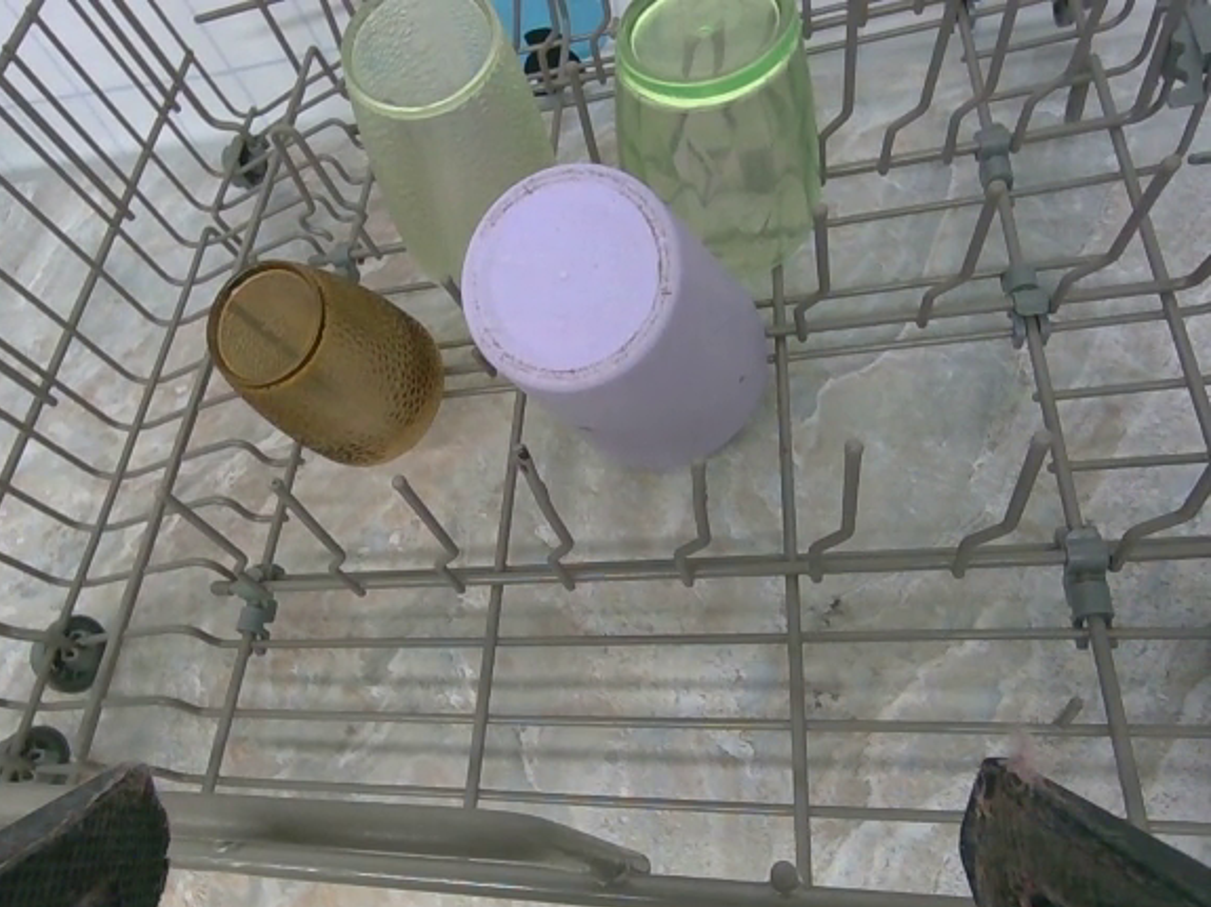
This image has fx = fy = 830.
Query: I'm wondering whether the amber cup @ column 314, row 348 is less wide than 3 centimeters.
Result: Nope
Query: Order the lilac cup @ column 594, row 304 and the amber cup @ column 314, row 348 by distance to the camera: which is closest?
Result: lilac cup
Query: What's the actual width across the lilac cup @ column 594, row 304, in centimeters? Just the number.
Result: 5.8
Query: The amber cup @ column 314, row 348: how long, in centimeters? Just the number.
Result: 9.4
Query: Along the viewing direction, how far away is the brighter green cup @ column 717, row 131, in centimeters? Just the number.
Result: 27.8
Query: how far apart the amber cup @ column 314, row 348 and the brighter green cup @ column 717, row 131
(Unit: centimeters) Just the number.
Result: 15.7
